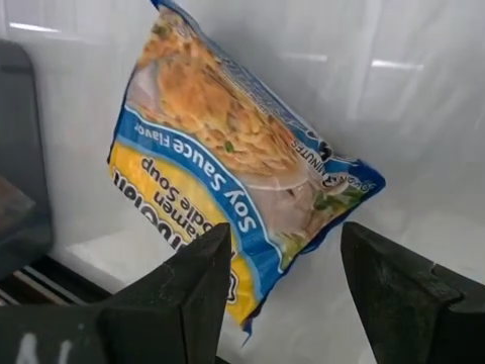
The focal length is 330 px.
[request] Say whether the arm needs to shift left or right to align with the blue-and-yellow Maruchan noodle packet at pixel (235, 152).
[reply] Left.
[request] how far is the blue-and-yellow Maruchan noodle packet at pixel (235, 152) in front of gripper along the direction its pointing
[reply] Around 3.5 centimetres.
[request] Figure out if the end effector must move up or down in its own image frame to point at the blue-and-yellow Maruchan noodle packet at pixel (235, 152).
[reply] Up.
